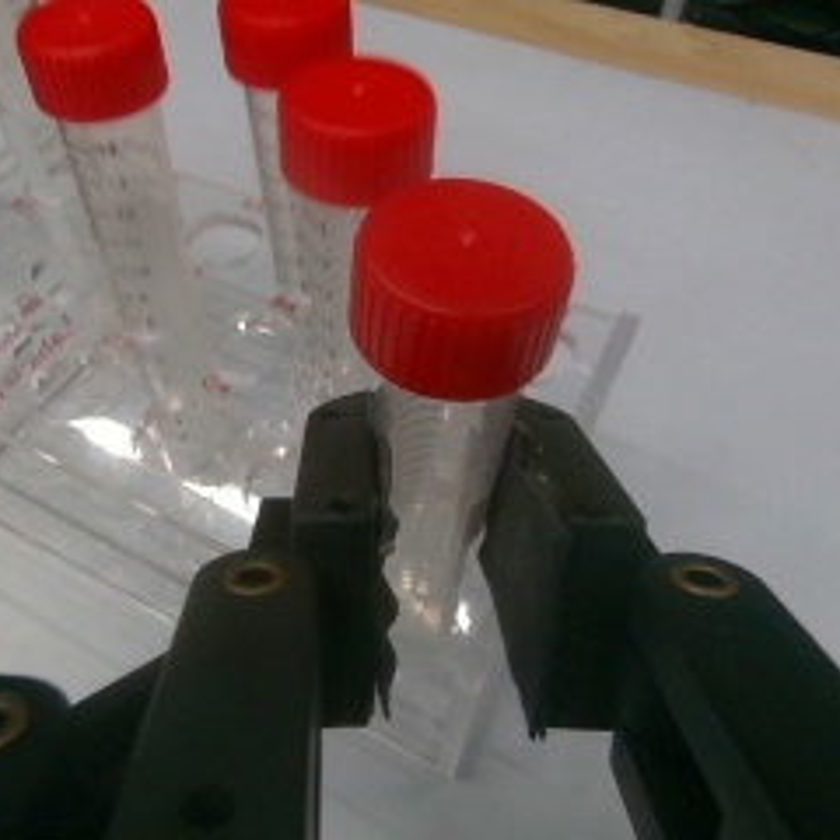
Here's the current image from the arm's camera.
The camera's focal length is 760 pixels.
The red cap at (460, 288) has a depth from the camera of 0.05 m.
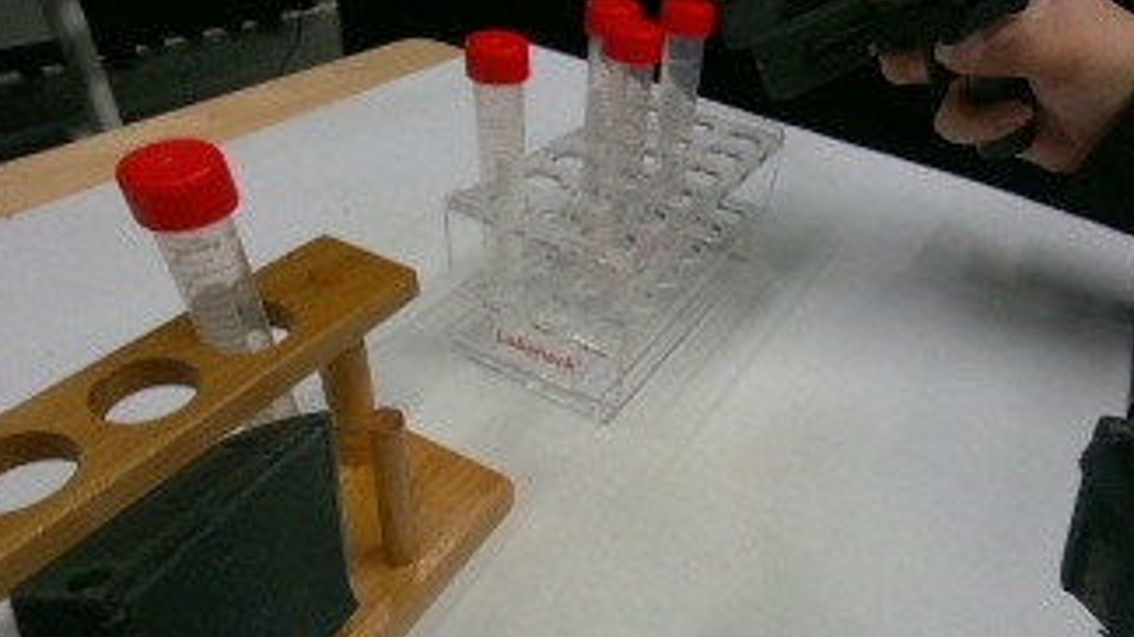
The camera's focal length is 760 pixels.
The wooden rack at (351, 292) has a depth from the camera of 0.21 m.
